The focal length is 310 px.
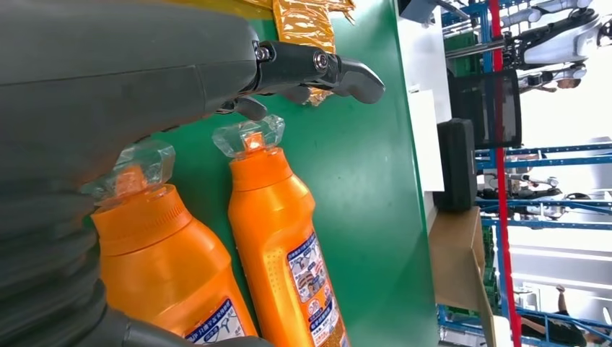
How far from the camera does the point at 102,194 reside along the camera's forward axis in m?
0.168

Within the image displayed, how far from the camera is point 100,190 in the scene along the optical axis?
0.167m
